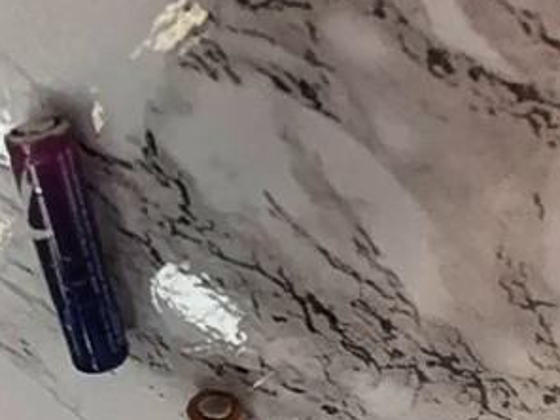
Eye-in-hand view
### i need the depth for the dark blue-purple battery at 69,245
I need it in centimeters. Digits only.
10

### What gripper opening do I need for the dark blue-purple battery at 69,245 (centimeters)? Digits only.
1

